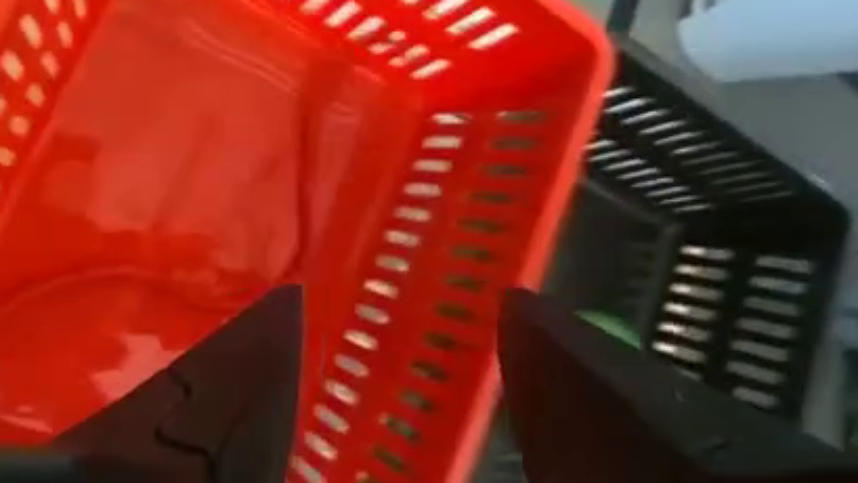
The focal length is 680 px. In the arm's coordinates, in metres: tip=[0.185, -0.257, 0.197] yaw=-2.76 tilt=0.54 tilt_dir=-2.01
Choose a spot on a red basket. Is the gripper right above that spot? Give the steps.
Red basket: at (166, 213)
Going straight down, the gripper lands at: (274, 264)
Offset right in the picture ~ -0.027 m
Offset up in the picture ~ 0.013 m
Picture right, in the arm's axes = (cos(yaw), sin(yaw)) = (cos(-2.76), sin(-2.76)) = (-0.928, -0.372)
Picture up, in the arm's axes = (-sin(yaw), cos(yaw)) = (0.372, -0.928)
Move = offset right * picture right + offset up * picture up = -0.027 * (-0.928, -0.372) + 0.013 * (0.372, -0.928) = (0.030, -0.002) m
New position = tip + move = (0.185, -0.257) + (0.030, -0.002) = (0.215, -0.259) m
Length of the move = sqrt(0.030**2 + (-0.002)**2) = 0.030 m
Lined up (within 0.02 m)? 0.030 >= 0.02, so no
